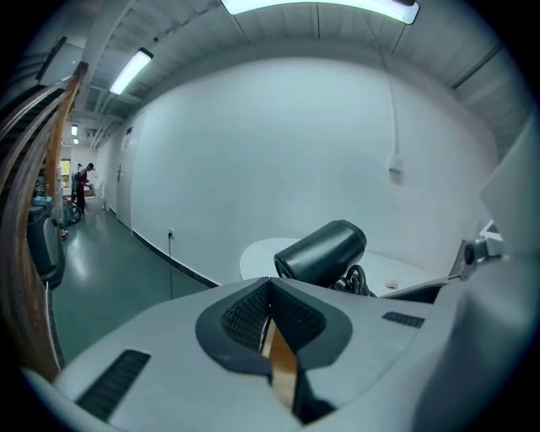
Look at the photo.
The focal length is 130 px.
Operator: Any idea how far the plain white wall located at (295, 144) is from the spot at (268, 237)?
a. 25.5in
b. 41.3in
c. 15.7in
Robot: a
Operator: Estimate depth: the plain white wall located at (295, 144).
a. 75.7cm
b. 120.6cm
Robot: a
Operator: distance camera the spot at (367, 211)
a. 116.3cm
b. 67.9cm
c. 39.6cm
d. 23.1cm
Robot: b
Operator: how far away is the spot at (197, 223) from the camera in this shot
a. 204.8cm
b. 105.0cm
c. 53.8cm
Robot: b
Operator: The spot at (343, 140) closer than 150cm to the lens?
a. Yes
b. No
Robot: a
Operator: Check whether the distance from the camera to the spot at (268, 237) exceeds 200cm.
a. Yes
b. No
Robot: b
